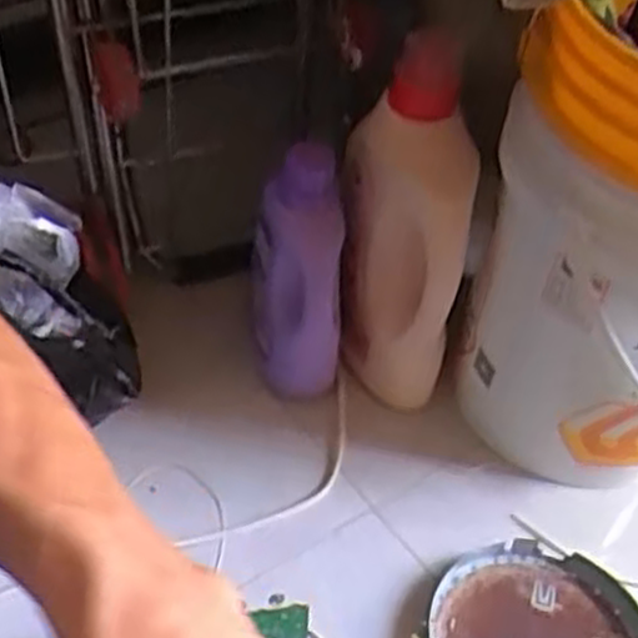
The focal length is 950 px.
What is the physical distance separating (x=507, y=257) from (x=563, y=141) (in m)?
0.150

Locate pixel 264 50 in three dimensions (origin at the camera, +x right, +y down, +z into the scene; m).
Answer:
(-0.053, -0.255, 0.926)

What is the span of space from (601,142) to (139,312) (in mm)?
534

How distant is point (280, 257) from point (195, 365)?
176mm

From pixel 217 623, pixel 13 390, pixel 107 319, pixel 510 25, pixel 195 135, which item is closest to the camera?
pixel 217 623

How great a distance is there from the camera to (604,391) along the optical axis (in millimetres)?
859

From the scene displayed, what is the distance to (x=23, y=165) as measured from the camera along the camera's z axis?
0.994 meters

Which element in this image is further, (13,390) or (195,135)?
(195,135)

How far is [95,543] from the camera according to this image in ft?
0.912

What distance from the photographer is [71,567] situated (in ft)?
0.901

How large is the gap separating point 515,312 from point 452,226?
0.103 meters

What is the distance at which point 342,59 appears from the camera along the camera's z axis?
3.220 feet

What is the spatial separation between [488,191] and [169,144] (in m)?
0.362

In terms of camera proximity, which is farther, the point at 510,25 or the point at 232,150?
the point at 232,150

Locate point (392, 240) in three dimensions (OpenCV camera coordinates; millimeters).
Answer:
(73, -78, 960)

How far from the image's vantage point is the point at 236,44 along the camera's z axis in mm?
919

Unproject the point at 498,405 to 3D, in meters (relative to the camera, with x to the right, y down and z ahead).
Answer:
(0.177, 0.086, 0.949)

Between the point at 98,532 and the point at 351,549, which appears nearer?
the point at 98,532

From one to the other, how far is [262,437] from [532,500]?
0.276m

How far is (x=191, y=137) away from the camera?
3.240 ft

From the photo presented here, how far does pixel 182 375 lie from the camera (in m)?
1.009

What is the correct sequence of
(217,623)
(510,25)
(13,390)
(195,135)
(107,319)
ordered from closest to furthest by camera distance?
(217,623) → (13,390) → (510,25) → (107,319) → (195,135)

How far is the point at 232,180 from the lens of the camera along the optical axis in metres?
1.041
